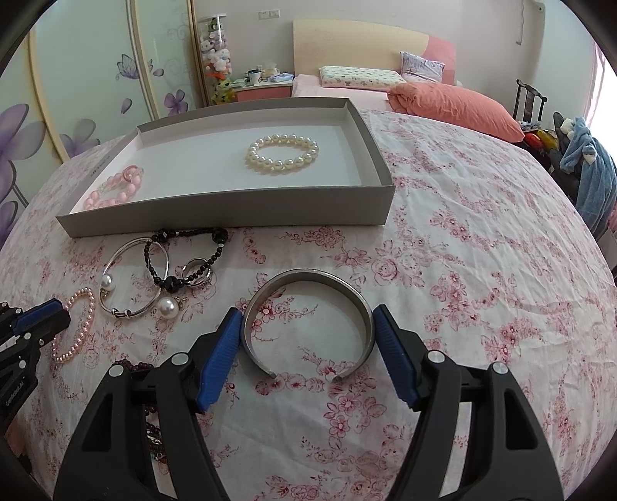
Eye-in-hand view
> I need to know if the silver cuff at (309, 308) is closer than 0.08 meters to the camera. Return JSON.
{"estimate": false}
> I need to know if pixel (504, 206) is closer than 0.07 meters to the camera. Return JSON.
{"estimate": false}
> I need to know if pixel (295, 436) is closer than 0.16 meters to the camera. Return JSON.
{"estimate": true}
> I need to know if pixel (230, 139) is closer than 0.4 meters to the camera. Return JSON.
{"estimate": true}
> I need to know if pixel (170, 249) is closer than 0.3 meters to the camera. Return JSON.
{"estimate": true}
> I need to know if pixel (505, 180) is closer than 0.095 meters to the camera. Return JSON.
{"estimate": false}
